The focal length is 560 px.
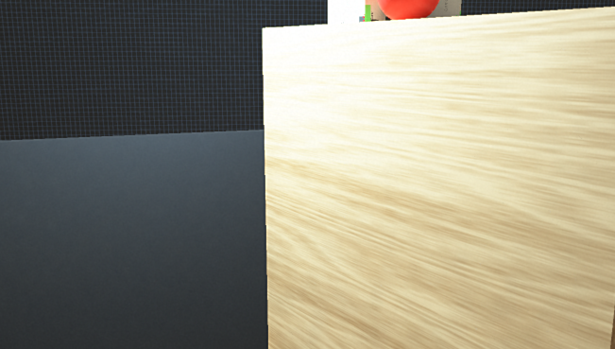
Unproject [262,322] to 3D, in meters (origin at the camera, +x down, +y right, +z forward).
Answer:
(0.278, -0.085, 1.071)

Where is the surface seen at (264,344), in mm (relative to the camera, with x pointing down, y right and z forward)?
(324, -80, 1082)

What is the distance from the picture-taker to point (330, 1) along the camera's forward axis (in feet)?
1.81

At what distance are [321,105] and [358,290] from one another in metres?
0.18

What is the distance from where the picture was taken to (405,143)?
1.478 ft

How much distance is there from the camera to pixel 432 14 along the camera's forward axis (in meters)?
0.55

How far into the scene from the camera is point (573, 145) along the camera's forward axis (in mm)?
338

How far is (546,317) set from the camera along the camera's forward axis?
369mm

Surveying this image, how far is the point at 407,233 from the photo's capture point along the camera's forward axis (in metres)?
0.46

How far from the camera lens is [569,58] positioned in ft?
1.09

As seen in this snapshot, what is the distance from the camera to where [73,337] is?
0.97 m

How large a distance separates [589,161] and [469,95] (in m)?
0.10

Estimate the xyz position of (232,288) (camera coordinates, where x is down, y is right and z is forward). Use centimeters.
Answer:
(20.9, -13.6, 104.0)

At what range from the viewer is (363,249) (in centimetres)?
51.0
